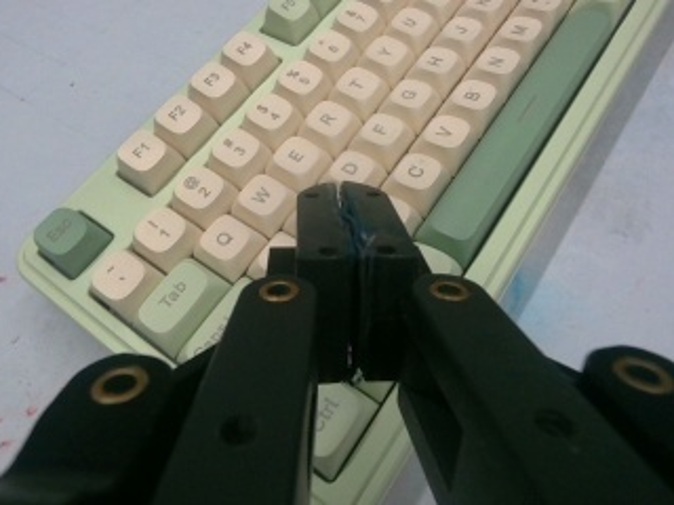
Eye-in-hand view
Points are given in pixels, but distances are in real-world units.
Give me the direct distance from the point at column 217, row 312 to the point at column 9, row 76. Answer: Approximately 0.223 m.
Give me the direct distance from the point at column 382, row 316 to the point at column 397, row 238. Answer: Approximately 0.015 m.
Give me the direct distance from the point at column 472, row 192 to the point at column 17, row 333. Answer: Approximately 0.175 m.
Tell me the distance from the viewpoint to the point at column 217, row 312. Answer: It's 0.132 m away.
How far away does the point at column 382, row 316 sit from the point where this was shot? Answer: I'd estimate 0.084 m.
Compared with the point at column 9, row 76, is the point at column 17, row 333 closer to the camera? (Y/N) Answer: Y
